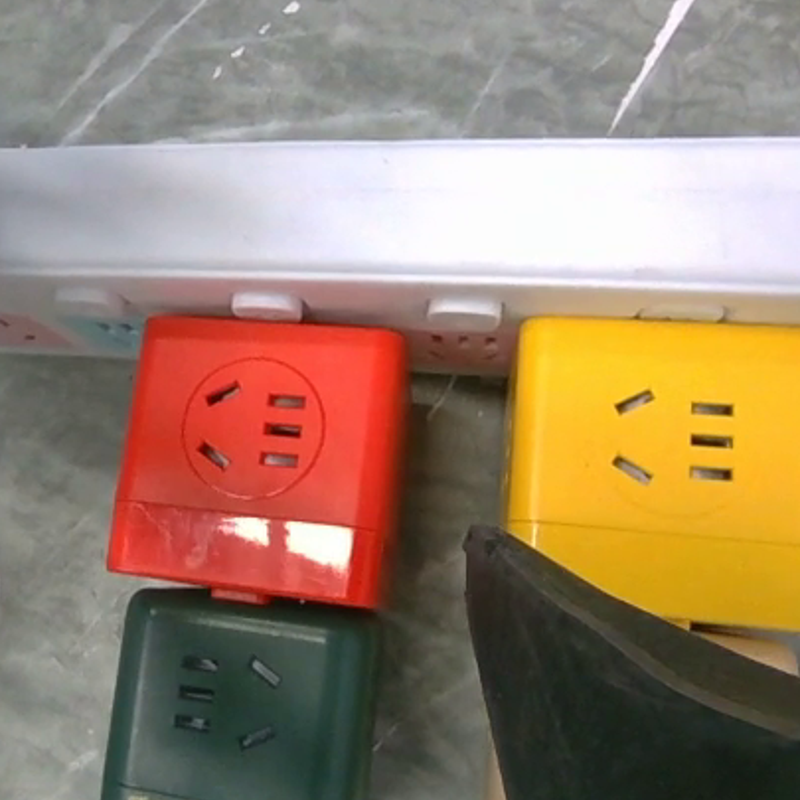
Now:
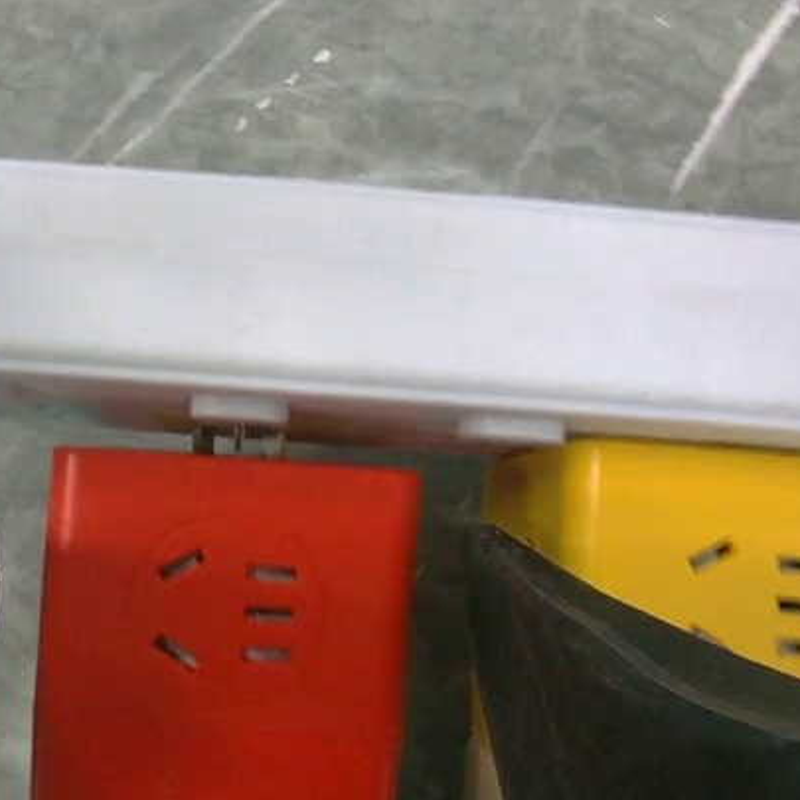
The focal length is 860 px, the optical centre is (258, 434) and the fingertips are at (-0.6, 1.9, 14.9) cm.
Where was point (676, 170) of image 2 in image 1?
[615, 108]
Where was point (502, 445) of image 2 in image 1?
[467, 337]
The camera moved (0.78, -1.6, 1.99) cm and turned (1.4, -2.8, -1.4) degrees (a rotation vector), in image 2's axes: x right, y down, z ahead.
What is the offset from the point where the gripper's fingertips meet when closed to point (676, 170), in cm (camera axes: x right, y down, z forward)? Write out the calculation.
Match in image 1: (615, 108)
Lens distortion: small
With the camera's turn undone = (615, 108) rotated by (-1.4, 2.8, 1.4) degrees = (670, 134)
Parallax in y = 134 - 170 = -36 px
Pixels from centre = 134 - 434 = -300 px
Depth = (focal length · move down - pixels from centre · move ahead) / parallax = (860 · (-1.6) - (-300) · 1.99) / (-36) = (-1376 - (-597)) / (-36) = -779 / (-36) = 21.6 cm
Right of the camera = (x - centre x) · depth / focal length = (676 - 258) · 21.6 / 860 = 10.5 cm
Down from the camera = (y - centre y) · depth / focal length = (170 - 434) · 21.6 / 860 = -6.6 cm
From the fingertips = (right, down, depth) - fingertips = (10.5, -6.6, 21.6) - (-0.6, 1.9, 14.9) = (11.1, -8.5, 6.7) cm
Would closing now pinch that exact spot? no
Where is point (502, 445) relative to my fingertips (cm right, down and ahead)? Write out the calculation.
Match in image 1: (467, 337)
Lens distortion: small
With the camera's turn undone = (467, 337) rotated by (-1.4, 2.8, 1.4) degrees = (514, 363)
Parallax in y = 363 - 445 = -82 px
Pixels from centre = 363 - 434 = -71 px
Depth = (focal length · move down - pixels from centre · move ahead) / parallax = (860 · (-1.6) - (-71) · 1.99) / (-82) = (-1376 - (-141.29)) / (-82) = -1234.71 / (-82) = 15.1 cm
Right of the camera = (x - centre x) · depth / focal length = (502 - 258) · 15.1 / 860 = 4.3 cm
Down from the camera = (y - centre y) · depth / focal length = (445 - 434) · 15.1 / 860 = 0.2 cm
From the fingertips = (right, down, depth) - fingertips = (4.3, 0.2, 15.1) - (-0.6, 1.9, 14.9) = (4.9, -1.7, 0.2) cm
Would closing now pinch that exact spot? maybe
